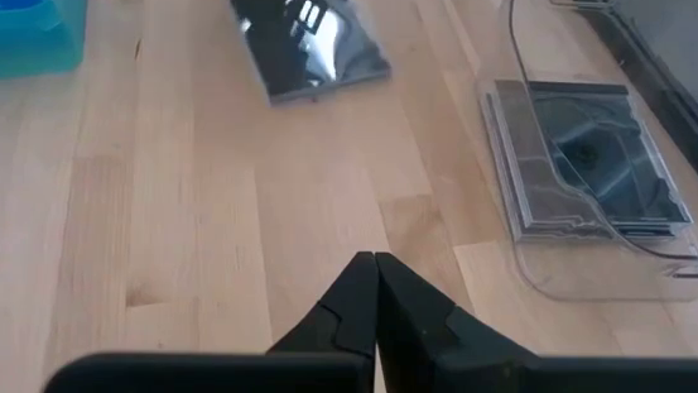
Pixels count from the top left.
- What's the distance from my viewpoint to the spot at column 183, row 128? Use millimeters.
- I'd estimate 345 mm.
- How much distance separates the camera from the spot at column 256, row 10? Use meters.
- Its depth is about 0.399 m.
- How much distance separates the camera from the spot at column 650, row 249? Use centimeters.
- Looks like 32.9 cm.
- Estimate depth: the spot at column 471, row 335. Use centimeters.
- Approximately 6.4 cm.
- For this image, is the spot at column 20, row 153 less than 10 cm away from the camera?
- no
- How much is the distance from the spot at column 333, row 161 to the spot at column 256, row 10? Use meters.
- Best guess: 0.181 m.
